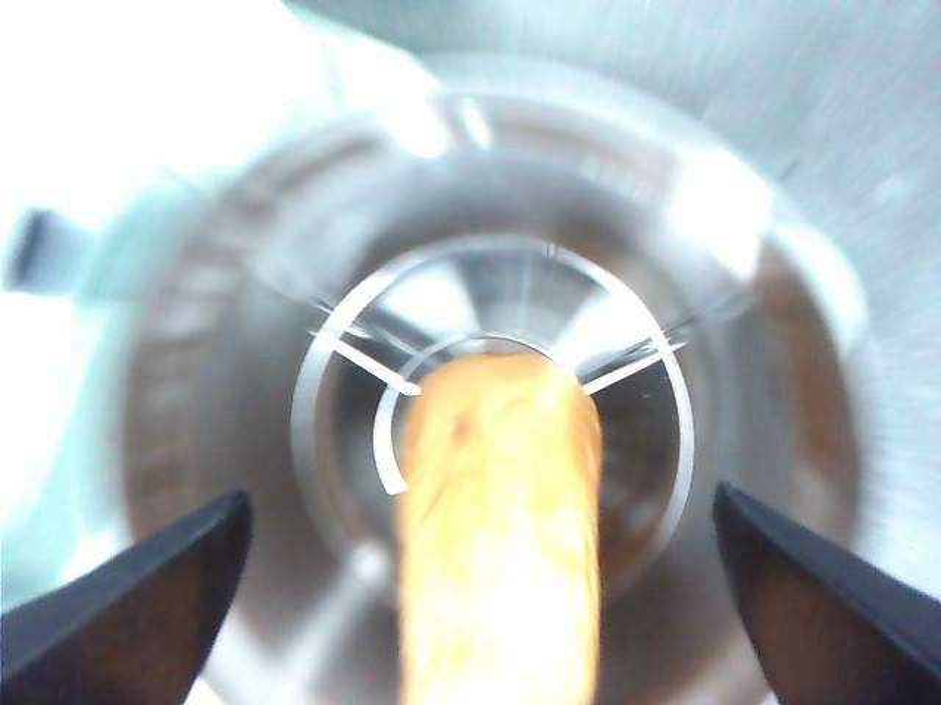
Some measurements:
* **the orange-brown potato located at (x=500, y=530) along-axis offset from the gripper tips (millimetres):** 7
